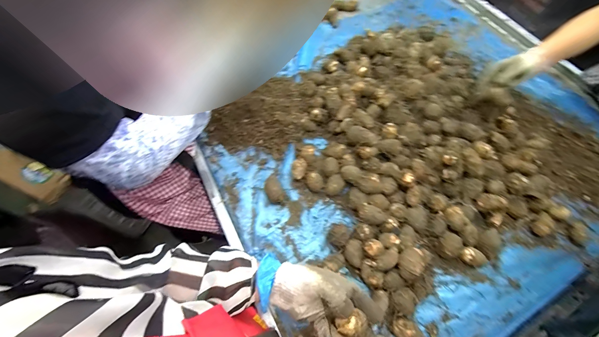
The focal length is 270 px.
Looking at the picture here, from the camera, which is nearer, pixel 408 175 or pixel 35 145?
pixel 35 145

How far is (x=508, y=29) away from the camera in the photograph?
0.916 metres

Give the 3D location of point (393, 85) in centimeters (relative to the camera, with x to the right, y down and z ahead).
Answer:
(24.2, -21.4, 70.6)

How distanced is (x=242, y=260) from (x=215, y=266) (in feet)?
0.127

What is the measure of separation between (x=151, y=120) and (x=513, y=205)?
28.91 inches

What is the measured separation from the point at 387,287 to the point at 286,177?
0.997 ft

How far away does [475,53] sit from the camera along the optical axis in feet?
2.819

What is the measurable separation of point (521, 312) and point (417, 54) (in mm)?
627

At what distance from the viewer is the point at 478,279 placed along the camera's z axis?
54.6cm

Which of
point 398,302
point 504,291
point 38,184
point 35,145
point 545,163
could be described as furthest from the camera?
point 38,184

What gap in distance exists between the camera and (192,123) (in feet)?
1.609

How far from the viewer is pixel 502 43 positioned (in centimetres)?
87.1

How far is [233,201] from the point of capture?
603mm

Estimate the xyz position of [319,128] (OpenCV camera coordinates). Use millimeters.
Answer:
(51, -102, 701)

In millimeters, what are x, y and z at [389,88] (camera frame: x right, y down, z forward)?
(228, -203, 701)

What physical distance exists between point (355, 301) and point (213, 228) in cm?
39.7

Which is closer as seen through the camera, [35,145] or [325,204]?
[35,145]

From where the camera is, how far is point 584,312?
0.459 metres

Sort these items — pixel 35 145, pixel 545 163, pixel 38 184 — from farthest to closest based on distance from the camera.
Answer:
pixel 38 184 > pixel 545 163 > pixel 35 145

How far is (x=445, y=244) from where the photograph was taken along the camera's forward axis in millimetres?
538

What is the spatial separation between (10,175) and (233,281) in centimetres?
91.9

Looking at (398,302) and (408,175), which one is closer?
(398,302)

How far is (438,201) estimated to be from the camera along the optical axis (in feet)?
1.893
